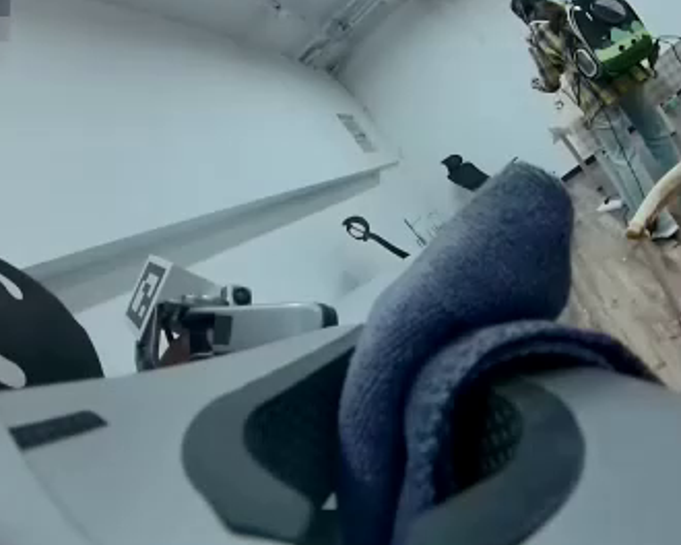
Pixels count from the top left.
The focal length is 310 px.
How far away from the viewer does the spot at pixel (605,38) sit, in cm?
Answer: 81.8
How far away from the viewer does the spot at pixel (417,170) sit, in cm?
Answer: 373.7
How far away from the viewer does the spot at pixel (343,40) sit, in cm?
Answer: 305.0
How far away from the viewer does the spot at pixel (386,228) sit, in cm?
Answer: 290.8
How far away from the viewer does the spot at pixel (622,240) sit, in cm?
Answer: 142.0
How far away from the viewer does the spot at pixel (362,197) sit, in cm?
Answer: 284.9
